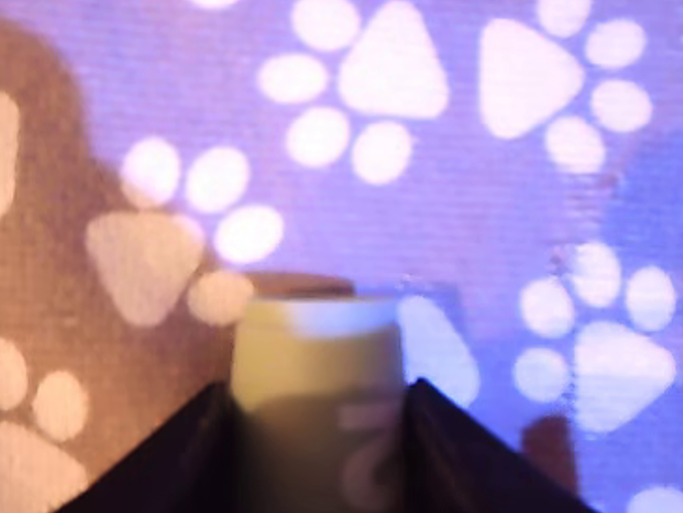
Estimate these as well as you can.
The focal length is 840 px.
For my depth test, please say which of the surface at (0, 309) and the surface at (678, 489) is the farther object.
Answer:
the surface at (678, 489)
which is deeper the surface at (352, 143) or the capsule located at (317, 448)
Answer:
the surface at (352, 143)
Who is nearer to the camera, the surface at (418, 266) or the surface at (268, 498)?
Answer:
the surface at (268, 498)
depth of the surface at (504, 19)
Answer:
about 6 inches
What's the z-distance of the surface at (539, 43) from the camera?
Answer:
about 6 inches
What distance separates the surface at (268, 498) from the surface at (539, 43)?
Answer:
about 4 inches
Distance from the capsule located at (317, 448) to the surface at (352, 143)?
Answer:
about 2 inches
